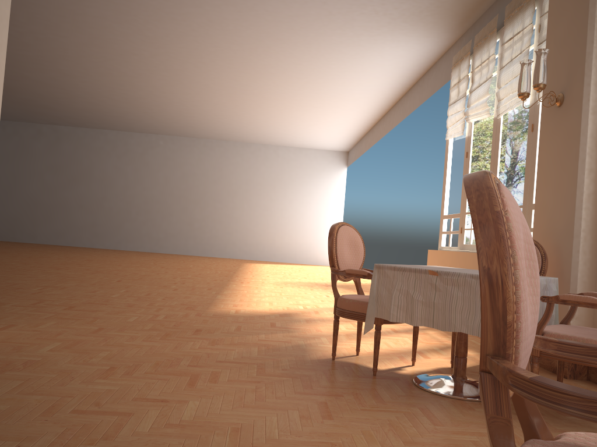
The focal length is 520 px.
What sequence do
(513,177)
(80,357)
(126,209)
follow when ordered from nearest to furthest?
(80,357)
(513,177)
(126,209)

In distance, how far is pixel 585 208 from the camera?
11.3 ft

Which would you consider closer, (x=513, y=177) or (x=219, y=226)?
(x=513, y=177)

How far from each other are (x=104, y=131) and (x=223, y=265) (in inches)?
291

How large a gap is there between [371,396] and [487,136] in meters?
4.49

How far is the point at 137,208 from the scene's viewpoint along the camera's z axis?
57.1 ft

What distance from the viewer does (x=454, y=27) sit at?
740 cm

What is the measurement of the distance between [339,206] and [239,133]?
4257 millimetres

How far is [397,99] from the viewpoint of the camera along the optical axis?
11.2 meters

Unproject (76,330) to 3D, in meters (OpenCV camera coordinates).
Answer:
(-1.61, 0.73, 3.74)

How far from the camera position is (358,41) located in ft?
26.8

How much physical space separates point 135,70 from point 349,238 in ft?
28.2

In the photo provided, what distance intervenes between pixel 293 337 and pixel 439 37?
223 inches

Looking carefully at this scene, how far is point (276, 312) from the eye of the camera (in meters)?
5.49

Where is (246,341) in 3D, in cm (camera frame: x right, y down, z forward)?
(-38, 83, 381)

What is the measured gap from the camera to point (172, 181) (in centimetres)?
1751

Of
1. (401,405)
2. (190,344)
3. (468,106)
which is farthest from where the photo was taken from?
(468,106)

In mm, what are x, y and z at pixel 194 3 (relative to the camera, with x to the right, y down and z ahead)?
(-1469, -3196, 7299)

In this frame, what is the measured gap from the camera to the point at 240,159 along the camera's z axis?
17678 mm

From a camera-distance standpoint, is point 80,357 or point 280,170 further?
point 280,170

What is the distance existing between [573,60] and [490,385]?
357 cm

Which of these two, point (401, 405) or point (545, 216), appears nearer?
point (401, 405)

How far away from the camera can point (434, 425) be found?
7.57 ft
